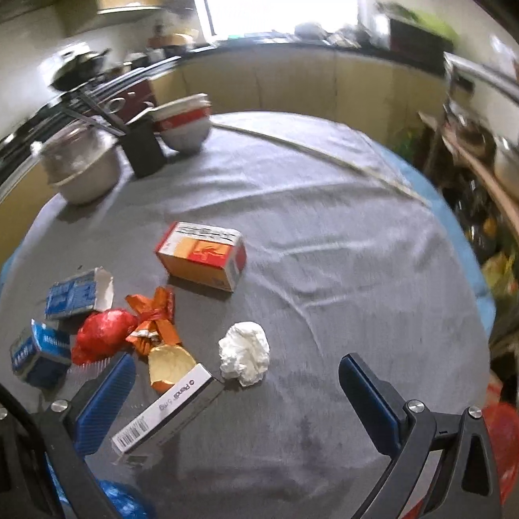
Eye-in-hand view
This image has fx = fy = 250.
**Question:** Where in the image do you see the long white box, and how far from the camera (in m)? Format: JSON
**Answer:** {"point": [167, 409], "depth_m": 0.161}

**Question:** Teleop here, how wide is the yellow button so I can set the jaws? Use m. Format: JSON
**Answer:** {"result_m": null}

